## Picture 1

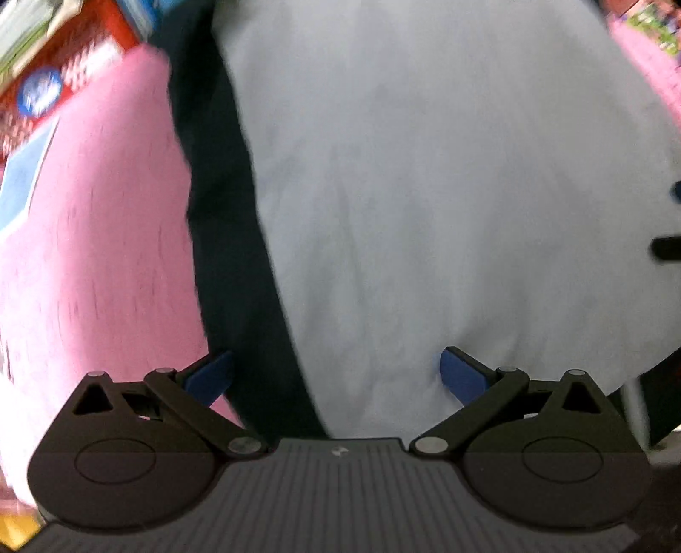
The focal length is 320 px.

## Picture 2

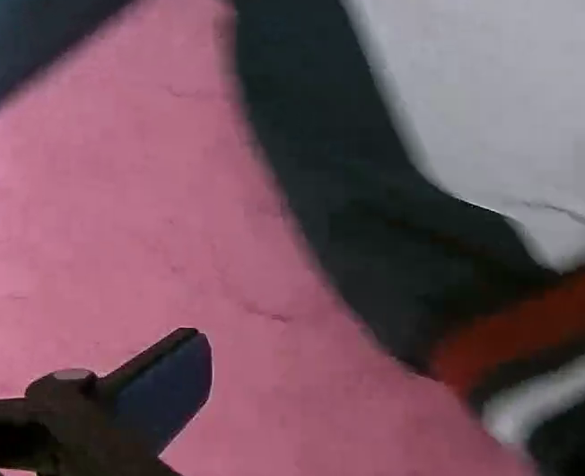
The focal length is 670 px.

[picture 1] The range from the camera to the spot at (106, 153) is 24 centimeters.
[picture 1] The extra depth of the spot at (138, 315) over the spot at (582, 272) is 3 centimeters.
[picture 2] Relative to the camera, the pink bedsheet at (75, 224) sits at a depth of 27 centimeters.
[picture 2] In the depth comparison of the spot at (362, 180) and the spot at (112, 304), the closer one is the spot at (362, 180).
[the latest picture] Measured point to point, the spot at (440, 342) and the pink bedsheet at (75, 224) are 16 centimeters apart.
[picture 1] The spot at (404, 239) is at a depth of 16 centimeters.
